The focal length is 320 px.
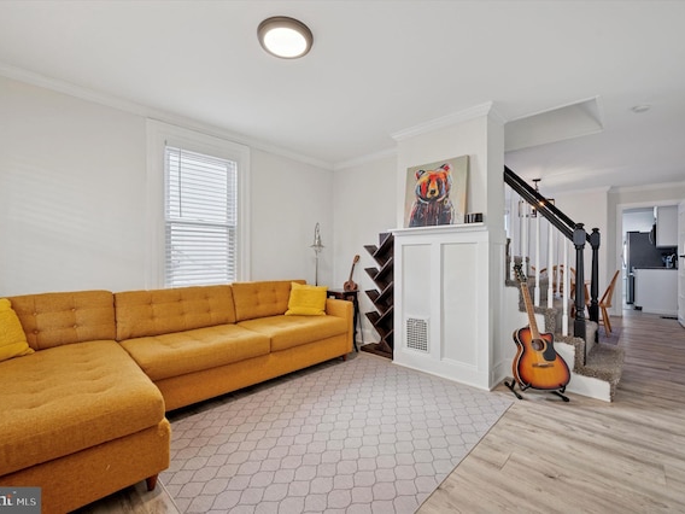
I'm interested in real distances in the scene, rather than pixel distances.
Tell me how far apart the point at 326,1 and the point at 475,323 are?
2641mm

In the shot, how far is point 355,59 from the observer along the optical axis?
2.19 m

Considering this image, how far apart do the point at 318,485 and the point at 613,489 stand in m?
1.46

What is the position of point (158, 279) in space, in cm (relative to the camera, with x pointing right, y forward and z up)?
(-177, 304, -21)

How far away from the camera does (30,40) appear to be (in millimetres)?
2042

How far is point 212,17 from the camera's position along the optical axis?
1822 mm

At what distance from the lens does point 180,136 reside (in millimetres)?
3183

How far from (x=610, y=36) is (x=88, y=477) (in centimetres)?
360

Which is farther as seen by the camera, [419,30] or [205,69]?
[205,69]

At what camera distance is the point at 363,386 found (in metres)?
2.81

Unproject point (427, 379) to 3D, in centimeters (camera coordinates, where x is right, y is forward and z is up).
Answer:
(81, 300, -116)

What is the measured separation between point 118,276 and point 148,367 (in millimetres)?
1179

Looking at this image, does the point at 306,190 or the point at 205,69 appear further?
the point at 306,190

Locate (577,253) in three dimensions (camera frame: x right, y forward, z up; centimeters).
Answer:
(210, 282, 3)

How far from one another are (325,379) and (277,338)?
621 mm

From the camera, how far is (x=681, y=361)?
3475mm

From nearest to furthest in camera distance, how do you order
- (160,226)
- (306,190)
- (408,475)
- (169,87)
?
(408,475)
(169,87)
(160,226)
(306,190)

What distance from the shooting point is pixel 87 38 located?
2011 millimetres

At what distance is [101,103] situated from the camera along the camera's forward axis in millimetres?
2725

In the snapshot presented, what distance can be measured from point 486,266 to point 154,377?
271 cm

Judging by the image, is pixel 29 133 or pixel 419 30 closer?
pixel 419 30

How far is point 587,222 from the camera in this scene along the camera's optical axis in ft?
20.3

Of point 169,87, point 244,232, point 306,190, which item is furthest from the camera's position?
point 306,190
